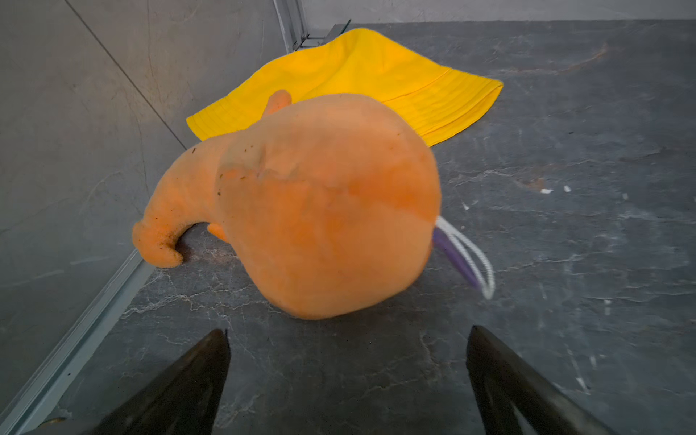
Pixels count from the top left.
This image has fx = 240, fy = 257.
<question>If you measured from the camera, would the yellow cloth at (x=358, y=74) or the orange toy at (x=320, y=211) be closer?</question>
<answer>the orange toy</answer>
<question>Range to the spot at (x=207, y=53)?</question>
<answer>28.8cm</answer>
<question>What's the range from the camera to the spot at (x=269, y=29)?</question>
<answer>38.0cm</answer>
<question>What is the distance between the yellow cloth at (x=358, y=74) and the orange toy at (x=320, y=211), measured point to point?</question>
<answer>19.4cm</answer>
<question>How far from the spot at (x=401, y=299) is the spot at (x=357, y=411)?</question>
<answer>5.8cm</answer>
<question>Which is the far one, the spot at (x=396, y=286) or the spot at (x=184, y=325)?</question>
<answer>the spot at (x=184, y=325)</answer>
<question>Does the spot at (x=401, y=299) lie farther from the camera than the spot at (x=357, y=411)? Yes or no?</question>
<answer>yes</answer>
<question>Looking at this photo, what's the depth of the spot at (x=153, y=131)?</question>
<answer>24.4cm</answer>
